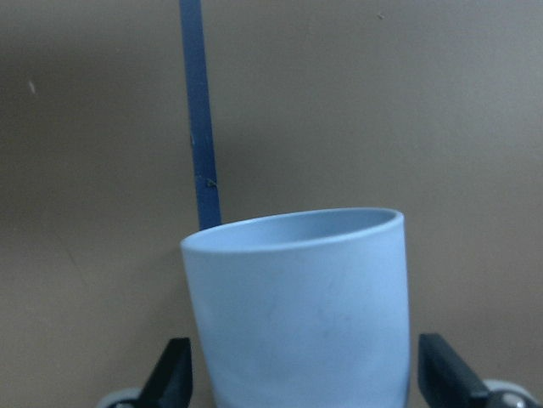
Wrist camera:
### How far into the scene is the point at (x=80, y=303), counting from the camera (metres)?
0.175

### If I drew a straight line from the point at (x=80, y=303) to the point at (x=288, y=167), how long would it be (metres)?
0.112

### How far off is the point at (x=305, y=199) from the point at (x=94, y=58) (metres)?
0.117

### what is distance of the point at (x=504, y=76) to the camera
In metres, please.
0.197

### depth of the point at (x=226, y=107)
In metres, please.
0.185

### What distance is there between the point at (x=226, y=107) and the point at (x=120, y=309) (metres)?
0.104

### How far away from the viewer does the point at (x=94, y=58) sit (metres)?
0.180

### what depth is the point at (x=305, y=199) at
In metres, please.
0.186

